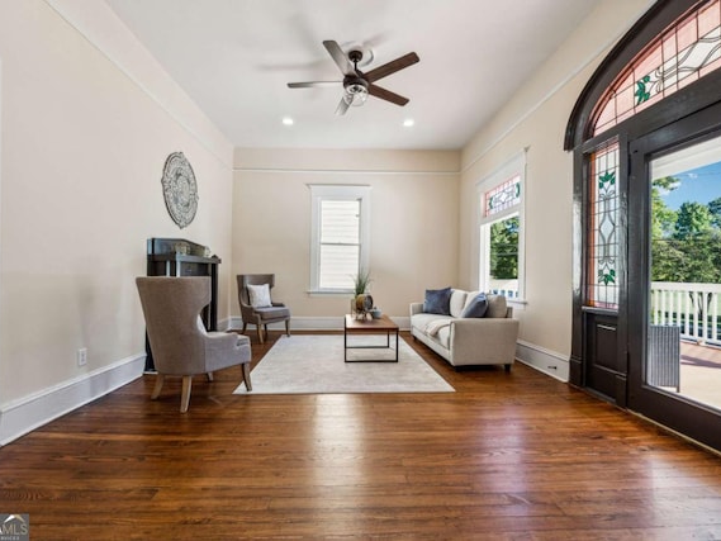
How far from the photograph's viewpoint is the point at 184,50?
336 cm

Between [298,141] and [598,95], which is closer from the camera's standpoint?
[598,95]

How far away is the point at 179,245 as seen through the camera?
3.72 meters

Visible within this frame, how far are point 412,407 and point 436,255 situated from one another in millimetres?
4034

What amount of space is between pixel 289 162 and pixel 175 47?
9.33 ft

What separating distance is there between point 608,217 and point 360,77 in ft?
8.20

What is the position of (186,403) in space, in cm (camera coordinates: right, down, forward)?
(-128, 98, 247)

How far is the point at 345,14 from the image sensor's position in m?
2.87

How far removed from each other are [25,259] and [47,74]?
49.5 inches

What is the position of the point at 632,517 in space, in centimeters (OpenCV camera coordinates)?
(114, 104, 145)

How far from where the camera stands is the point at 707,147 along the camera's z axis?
6.97 feet

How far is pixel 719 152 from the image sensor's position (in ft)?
6.80

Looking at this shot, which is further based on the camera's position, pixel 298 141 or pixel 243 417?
pixel 298 141

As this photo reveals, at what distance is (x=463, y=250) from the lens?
19.9 ft

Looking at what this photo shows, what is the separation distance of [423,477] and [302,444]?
73 centimetres

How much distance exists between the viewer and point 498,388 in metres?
3.12

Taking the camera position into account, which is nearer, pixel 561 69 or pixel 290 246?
pixel 561 69

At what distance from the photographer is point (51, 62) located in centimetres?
227

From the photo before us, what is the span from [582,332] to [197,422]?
3.21 metres

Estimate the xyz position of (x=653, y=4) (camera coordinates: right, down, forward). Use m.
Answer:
(2.01, -1.83, 2.38)

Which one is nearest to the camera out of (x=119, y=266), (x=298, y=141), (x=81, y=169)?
(x=81, y=169)

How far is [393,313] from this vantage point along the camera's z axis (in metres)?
6.28

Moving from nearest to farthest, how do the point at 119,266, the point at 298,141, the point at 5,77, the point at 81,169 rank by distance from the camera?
the point at 5,77
the point at 81,169
the point at 119,266
the point at 298,141
